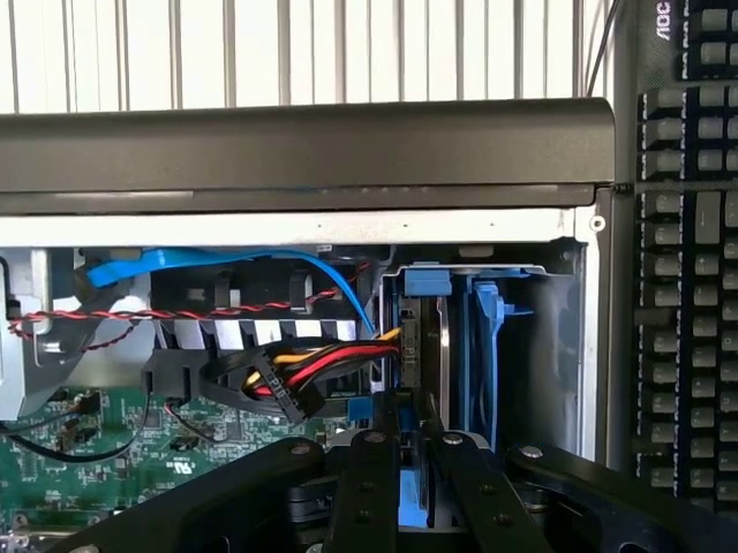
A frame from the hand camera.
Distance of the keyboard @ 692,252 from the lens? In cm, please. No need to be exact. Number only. 28
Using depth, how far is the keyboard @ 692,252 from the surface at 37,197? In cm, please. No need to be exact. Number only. 34
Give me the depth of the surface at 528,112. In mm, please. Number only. 147
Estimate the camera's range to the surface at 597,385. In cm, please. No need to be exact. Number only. 15
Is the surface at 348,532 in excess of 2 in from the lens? yes
